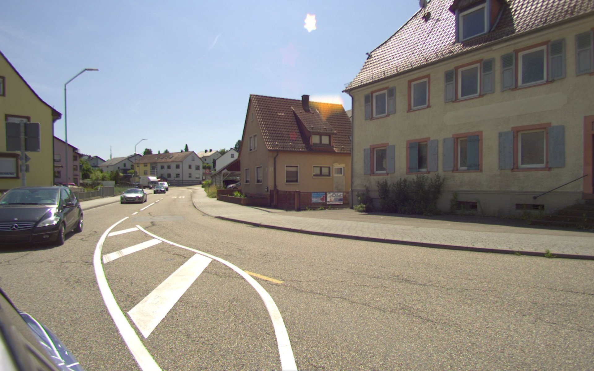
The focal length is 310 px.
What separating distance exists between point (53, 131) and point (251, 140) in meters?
15.2

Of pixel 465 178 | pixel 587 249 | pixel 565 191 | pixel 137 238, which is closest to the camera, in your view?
pixel 587 249

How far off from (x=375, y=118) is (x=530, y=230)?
9.97m

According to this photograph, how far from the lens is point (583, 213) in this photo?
32.9ft

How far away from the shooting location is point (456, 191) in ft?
46.4

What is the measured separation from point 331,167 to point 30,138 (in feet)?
63.9

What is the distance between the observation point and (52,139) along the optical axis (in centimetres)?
2347

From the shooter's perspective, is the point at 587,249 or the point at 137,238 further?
the point at 137,238

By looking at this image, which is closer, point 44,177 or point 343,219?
point 343,219

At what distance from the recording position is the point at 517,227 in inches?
409

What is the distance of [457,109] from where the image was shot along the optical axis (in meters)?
14.2

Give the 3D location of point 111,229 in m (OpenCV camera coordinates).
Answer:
(-6.87, 1.67, 11.75)

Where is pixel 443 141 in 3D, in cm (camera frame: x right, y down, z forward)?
(714, -198, 1455)

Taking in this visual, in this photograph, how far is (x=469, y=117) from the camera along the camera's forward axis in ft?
45.0

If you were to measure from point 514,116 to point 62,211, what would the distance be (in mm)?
16381

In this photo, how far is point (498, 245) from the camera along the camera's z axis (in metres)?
7.42

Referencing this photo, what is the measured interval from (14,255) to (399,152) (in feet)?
51.4

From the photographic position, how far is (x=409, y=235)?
8.98 m

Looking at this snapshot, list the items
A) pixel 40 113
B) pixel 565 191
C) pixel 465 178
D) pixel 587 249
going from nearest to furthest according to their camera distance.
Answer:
1. pixel 587 249
2. pixel 565 191
3. pixel 465 178
4. pixel 40 113

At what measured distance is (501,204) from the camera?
12.7 meters

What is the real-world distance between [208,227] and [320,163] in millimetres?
14271

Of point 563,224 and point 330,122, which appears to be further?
point 330,122

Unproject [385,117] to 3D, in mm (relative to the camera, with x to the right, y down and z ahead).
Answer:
(5186, -3640, 17223)
